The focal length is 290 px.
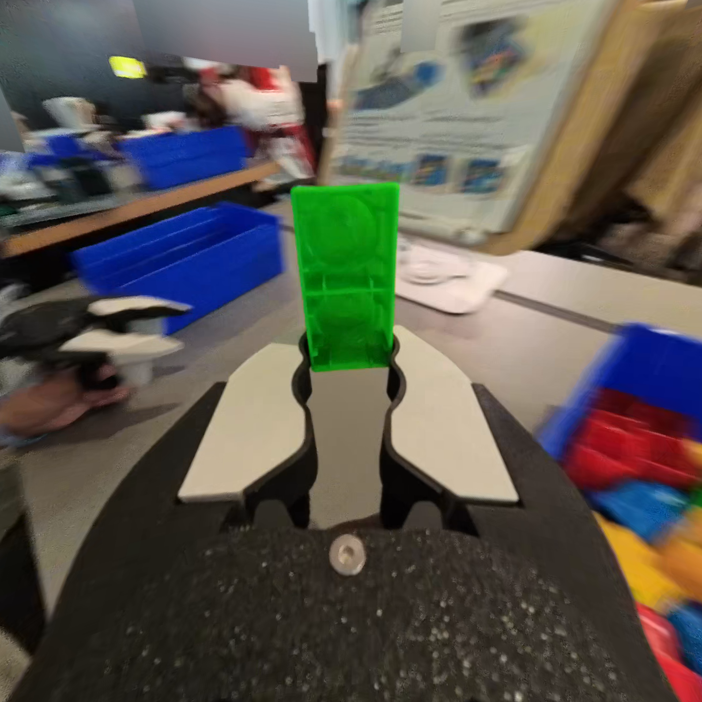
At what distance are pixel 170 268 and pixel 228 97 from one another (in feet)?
2.468

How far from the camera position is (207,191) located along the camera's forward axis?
2.635 feet

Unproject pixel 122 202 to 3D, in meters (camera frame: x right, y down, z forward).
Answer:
(-0.553, -0.360, 0.713)

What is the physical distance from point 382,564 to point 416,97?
1.553 ft

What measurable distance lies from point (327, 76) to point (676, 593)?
171.2 centimetres

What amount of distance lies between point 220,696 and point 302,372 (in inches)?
2.82

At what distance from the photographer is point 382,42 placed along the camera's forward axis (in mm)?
383

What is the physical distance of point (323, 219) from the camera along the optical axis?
0.297 ft

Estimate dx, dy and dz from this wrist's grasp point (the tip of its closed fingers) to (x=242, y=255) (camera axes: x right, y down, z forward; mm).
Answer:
(-181, -151, 351)

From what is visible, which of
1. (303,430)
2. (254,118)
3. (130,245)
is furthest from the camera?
(254,118)

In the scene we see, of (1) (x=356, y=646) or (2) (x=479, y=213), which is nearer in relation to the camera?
(1) (x=356, y=646)

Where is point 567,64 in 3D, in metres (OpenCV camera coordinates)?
(0.202, -0.267, 0.275)

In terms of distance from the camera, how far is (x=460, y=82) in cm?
33.1

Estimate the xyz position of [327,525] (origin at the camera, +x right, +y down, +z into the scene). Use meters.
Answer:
(-0.020, 0.148, 0.249)

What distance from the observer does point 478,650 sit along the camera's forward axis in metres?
0.040

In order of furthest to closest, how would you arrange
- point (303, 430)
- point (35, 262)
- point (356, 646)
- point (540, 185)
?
point (35, 262) > point (540, 185) > point (303, 430) > point (356, 646)

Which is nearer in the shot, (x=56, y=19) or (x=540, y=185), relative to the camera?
(x=540, y=185)

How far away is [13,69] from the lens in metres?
2.352

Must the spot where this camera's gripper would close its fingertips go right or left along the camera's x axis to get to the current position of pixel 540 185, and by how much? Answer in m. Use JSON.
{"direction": "right", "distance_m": 0.193}

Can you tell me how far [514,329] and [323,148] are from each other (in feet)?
4.510

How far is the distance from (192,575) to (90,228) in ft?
2.925

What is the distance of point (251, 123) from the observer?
947 mm

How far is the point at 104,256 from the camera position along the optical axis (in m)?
0.513

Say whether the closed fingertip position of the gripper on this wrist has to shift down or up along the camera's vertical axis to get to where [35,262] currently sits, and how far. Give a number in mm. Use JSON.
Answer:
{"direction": "up", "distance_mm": 198}

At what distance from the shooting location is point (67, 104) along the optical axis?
1.615 metres

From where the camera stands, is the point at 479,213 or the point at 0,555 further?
the point at 0,555

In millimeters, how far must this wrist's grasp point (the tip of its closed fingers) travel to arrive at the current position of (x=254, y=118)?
1108
